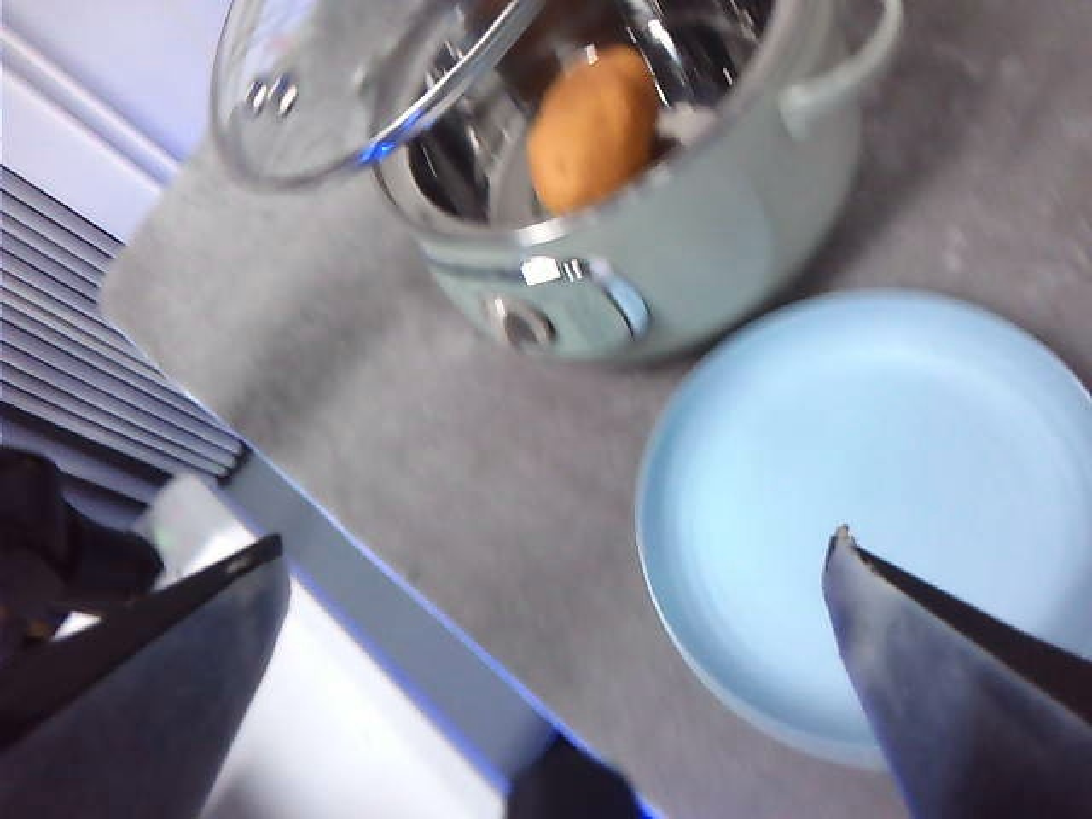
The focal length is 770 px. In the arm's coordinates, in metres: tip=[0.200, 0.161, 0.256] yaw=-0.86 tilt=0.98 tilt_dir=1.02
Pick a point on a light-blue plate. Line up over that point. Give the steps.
Light-blue plate: pixel (900, 417)
Where the gripper would land: (795, 747)
Offset right in the picture ≈ 0.071 m
Offset up in the picture ≈ 0.138 m
Picture right, in the arm's axes = (cos(yaw), sin(yaw)) = (cos(-0.86), sin(-0.86)) = (0.652, -0.758)
Picture up, in the arm's axes = (-sin(yaw), cos(yaw)) = (0.758, 0.652)
Move = offset right × picture right + offset up × picture up = 0.071 × (0.652, -0.758) + 0.138 × (0.758, 0.652) = (0.151, 0.036) m
Goal = tip + move = (0.200, 0.161) + (0.151, 0.036) = (0.351, 0.197) m
Length of the move = √(0.151² + 0.036²) = 0.155 m
Lined up before the move (within 0.02 m)? 0.155 ≥ 0.02, so no
